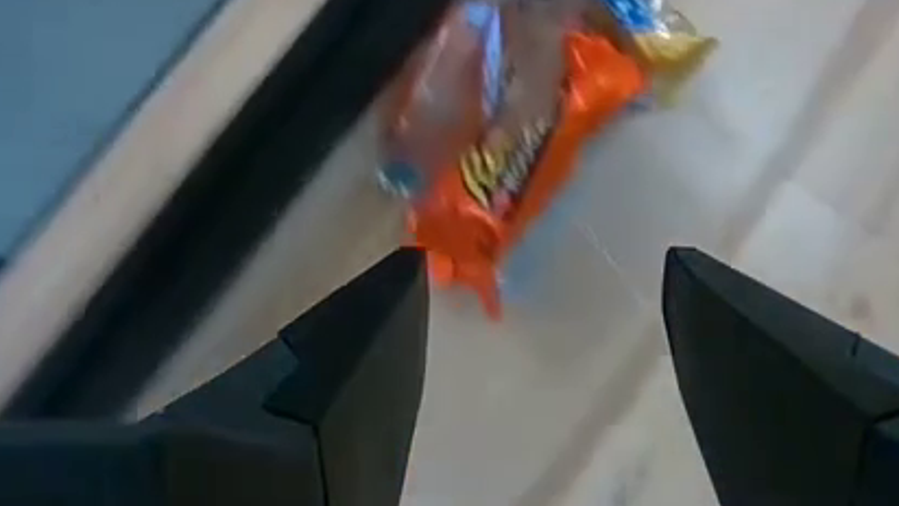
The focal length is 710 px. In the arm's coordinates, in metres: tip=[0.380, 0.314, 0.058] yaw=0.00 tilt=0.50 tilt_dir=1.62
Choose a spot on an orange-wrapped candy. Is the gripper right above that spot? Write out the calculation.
Orange-wrapped candy: at (509, 145)
Spot straight below the gripper: (540, 278)
Offset right in the image ≈ -0.007 m
Offset up in the image ≈ 0.028 m
Image right, in the arm's axes = (cos(yaw), sin(yaw)) = (cos(0.00), sin(0.00)) = (1.000, 0.000)
Image up, in the arm's axes = (-sin(yaw), cos(yaw)) = (0.000, 1.000)
Move = offset right × image right + offset up × image up = -0.007 × (1.000, 0.000) + 0.028 × (0.000, 1.000) = (-0.007, 0.028) m
Target = tip + move = (0.380, 0.314) + (-0.007, 0.028) = (0.373, 0.342) m
Distance to move = √((-0.007)² + 0.028²) = 0.029 m
Lined up (within 0.02 m)? 0.029 ≥ 0.02, so no
